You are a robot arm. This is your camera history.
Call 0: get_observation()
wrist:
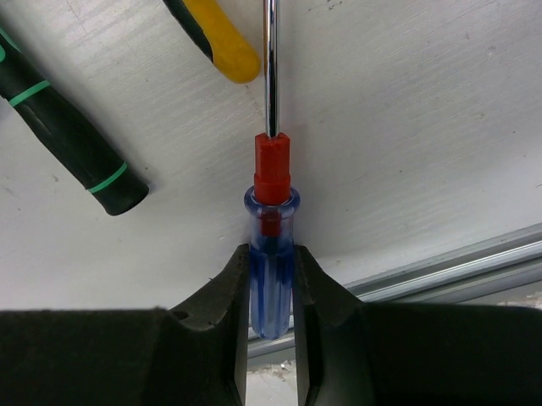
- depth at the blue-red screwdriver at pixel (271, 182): 11.1 cm
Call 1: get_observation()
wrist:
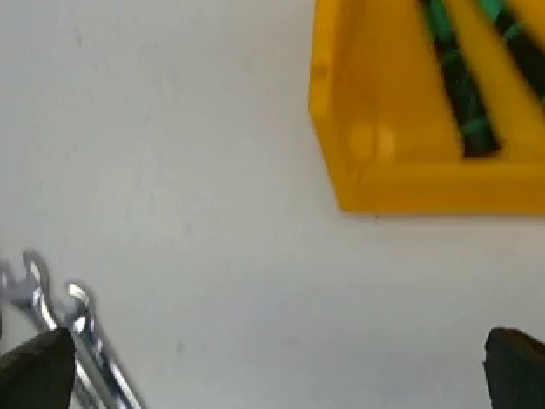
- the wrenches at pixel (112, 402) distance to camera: 37.5 cm
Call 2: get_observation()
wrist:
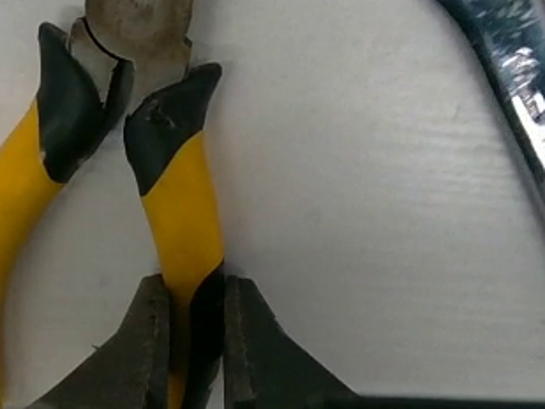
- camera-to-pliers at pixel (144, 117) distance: 12.1 cm
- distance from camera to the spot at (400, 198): 14.1 cm
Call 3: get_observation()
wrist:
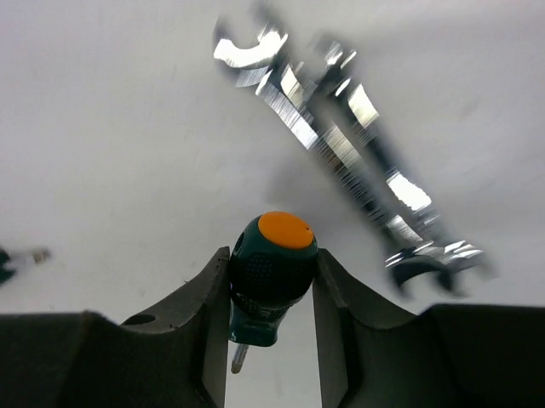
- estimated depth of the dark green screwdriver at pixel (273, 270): 11.9 cm
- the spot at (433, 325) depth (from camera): 4.0 cm
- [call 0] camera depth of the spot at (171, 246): 15.0 cm
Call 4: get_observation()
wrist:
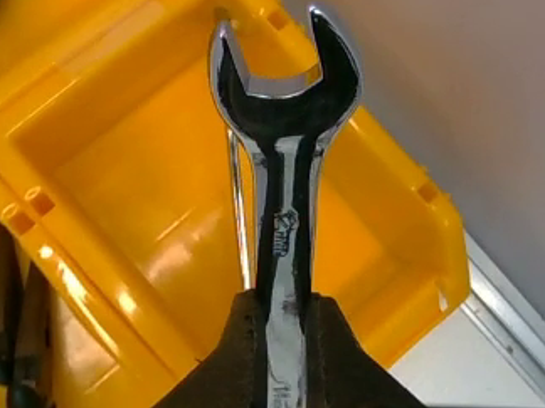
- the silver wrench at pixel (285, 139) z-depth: 11.4 cm
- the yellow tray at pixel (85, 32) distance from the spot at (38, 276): 10.9 cm
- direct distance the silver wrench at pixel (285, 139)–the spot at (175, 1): 15.7 cm
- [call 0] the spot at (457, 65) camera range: 10.3 cm
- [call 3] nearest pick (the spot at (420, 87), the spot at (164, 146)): the spot at (420, 87)
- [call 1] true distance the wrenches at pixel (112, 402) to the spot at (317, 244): 14.6 cm
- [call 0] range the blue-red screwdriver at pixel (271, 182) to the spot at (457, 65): 6.9 cm
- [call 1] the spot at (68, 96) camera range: 40.3 cm
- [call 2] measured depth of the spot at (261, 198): 14.1 cm
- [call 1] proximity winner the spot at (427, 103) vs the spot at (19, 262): the spot at (427, 103)
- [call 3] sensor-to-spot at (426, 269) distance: 19.2 cm
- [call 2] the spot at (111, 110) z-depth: 12.2 cm
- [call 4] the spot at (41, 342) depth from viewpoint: 27.6 cm
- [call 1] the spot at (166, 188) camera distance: 37.9 cm
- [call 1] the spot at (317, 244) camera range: 34.9 cm
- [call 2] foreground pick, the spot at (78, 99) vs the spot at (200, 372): the spot at (78, 99)
